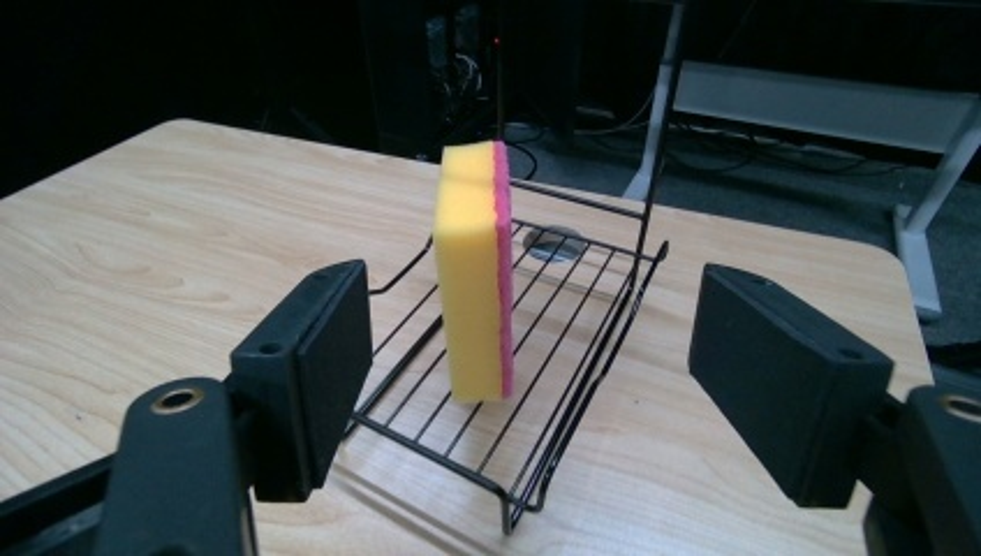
The sponge @ (470, 230) — real length? (Unit: cm) Answer in a sentence.
My estimate is 12.4cm.
Find the depth of the sponge @ (470, 230). (Unit: cm) Answer in a sentence.
That's 19.0cm.
Is the sponge @ (470, 230)'s width bigger than 6cm? Answer yes or no.
no
